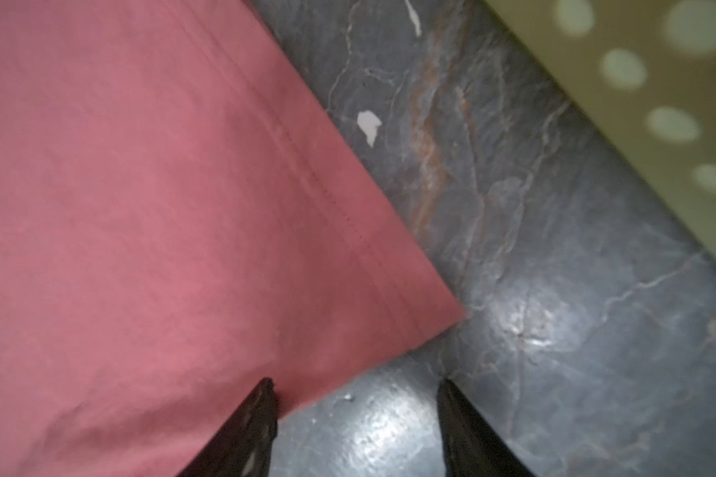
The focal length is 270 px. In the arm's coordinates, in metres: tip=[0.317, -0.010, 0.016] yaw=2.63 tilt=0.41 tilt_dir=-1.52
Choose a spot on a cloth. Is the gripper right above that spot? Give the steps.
Cloth: at (207, 256)
Spot straight below the gripper: (358, 377)
Gap right in the picture ≈ -0.060 m
Gap up in the picture ≈ 0.042 m
Picture right, in the arm's axes = (cos(yaw), sin(yaw)) = (cos(2.63), sin(2.63)) = (-0.872, 0.490)
Picture up, in the arm's axes = (-sin(yaw), cos(yaw)) = (-0.490, -0.872)
Move = gap right × picture right + gap up × picture up = -0.060 × (-0.872, 0.490) + 0.042 × (-0.490, -0.872) = (0.032, -0.066) m
Goal = tip + move = (0.317, -0.010) + (0.032, -0.066) = (0.349, -0.076) m
Distance to move = √(0.032² + (-0.066)²) = 0.073 m
Lined up (within 0.02 m)? 0.073 ≥ 0.02, so no
